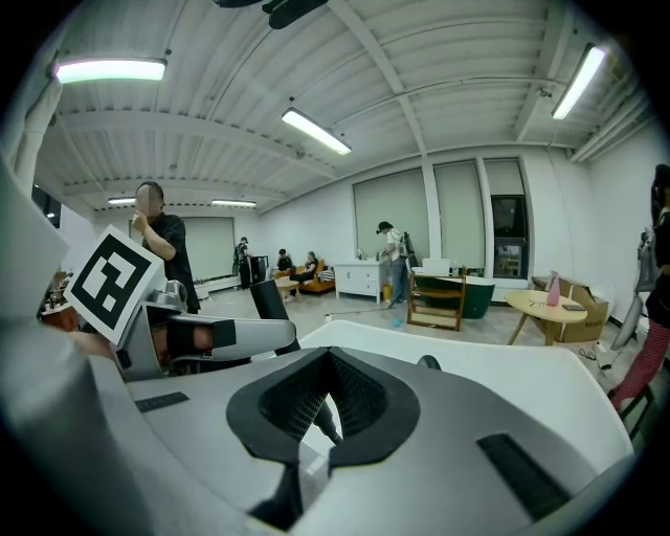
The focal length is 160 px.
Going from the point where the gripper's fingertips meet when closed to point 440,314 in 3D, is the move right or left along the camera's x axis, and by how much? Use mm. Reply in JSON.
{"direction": "right", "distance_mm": 1339}

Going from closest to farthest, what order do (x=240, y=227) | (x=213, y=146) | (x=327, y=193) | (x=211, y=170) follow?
(x=213, y=146) < (x=211, y=170) < (x=327, y=193) < (x=240, y=227)

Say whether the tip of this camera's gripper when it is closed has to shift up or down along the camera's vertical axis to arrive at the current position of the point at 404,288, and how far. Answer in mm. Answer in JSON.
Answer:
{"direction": "down", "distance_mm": 309}

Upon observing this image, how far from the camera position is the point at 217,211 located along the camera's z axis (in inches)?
166.32

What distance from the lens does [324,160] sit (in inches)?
108.49

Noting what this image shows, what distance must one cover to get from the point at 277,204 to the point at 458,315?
5.098 metres

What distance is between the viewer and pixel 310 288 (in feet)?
11.150

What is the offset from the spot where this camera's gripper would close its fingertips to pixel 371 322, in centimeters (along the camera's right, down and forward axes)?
(51.7, 71.4, 198.9)

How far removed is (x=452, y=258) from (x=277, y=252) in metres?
4.686

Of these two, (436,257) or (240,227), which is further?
(240,227)

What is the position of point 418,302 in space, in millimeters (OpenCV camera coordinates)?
(1295, 532, 2250)

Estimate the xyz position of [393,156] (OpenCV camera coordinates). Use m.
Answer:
(1.111, -2.100, 2.533)

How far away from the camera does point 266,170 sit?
2.814 metres

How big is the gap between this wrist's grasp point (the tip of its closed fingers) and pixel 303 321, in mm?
2357

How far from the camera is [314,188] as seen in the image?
11.830 feet

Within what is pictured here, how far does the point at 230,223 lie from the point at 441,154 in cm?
596.7

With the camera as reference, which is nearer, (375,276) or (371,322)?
(371,322)

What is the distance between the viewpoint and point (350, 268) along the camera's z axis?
3030 millimetres

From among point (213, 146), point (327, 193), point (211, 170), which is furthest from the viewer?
point (327, 193)

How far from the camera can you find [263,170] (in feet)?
9.147

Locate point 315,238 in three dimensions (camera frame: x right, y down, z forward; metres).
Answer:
(-0.481, -0.763, 4.038)

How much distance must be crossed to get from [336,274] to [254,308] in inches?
69.61

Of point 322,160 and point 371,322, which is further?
point 322,160

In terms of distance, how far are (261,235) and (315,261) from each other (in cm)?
284.9

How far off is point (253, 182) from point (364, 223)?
276.6 centimetres

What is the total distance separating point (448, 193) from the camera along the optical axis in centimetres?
235.4

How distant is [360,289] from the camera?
2944 mm
